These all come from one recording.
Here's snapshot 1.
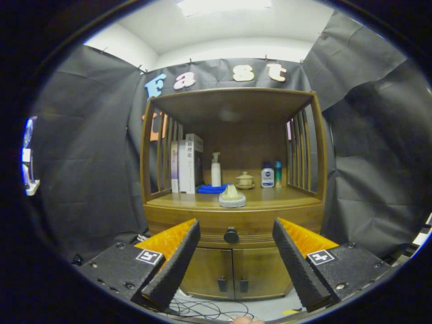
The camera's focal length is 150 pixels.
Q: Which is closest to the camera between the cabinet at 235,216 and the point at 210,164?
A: cabinet at 235,216
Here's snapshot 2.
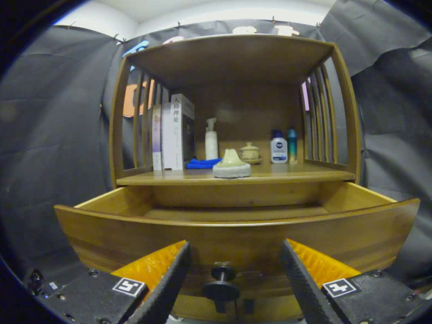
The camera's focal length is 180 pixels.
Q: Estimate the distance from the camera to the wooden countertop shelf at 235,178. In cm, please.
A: 32.1
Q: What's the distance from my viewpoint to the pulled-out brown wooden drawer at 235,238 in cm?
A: 13.4
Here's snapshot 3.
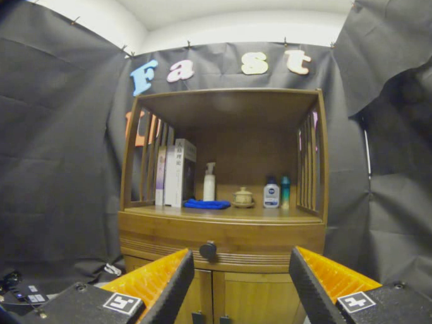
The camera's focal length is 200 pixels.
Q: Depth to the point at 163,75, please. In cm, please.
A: 142.3
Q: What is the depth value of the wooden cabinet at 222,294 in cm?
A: 42.2
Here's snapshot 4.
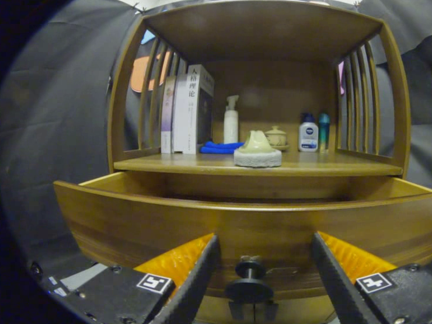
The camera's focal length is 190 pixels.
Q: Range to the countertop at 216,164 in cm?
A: 30.0
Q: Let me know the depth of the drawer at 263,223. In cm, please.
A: 13.3
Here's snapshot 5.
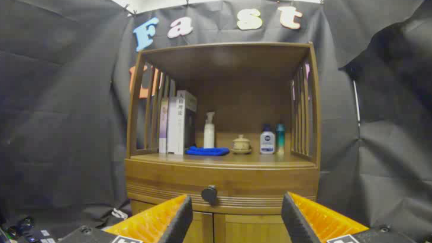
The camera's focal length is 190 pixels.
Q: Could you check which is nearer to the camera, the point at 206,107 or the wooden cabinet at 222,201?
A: wooden cabinet at 222,201
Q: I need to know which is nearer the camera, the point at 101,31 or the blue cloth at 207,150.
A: blue cloth at 207,150
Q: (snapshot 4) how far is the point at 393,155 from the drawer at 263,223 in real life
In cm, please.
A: 30.8
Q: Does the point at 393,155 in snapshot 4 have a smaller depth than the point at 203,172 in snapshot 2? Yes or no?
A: Yes
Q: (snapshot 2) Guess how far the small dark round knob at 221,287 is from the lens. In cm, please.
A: 9.9
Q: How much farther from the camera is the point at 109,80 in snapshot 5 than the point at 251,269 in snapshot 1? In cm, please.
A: 93.5
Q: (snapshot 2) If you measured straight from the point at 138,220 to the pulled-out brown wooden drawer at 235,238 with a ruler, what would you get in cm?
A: 9.2
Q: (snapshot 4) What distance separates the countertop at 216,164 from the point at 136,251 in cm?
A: 19.2
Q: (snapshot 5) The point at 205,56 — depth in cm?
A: 60.5
